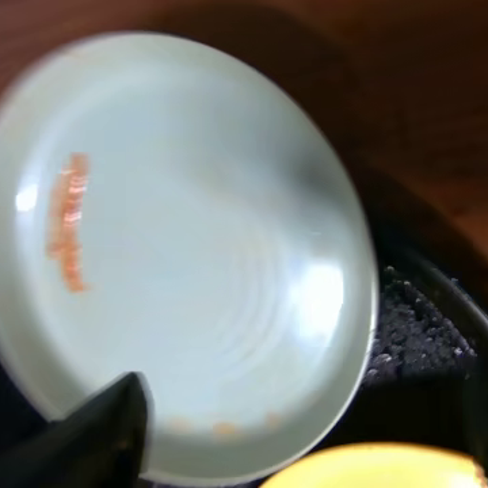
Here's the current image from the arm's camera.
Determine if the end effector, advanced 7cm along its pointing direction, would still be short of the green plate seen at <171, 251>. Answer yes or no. Yes
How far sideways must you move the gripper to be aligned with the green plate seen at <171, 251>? Left by 55mm
